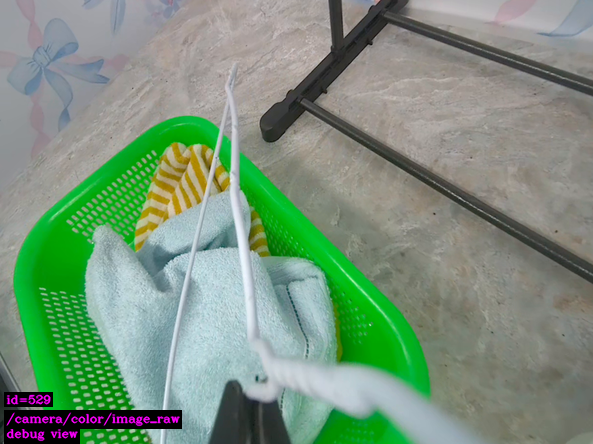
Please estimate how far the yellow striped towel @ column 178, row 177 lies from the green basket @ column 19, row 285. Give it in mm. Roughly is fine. 191 mm.
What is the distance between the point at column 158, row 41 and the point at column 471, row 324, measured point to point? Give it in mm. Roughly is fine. 665 mm.
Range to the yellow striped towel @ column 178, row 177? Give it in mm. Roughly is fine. 367 mm.
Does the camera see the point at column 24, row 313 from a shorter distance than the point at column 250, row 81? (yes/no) Yes.
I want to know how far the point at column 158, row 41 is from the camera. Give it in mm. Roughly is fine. 613 mm.
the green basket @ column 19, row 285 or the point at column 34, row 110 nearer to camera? The green basket @ column 19, row 285.
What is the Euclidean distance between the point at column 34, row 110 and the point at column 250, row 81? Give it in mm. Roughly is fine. 421 mm.
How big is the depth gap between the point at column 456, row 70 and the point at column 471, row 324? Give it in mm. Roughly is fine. 128 mm.
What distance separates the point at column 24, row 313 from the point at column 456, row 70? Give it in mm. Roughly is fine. 568 mm.
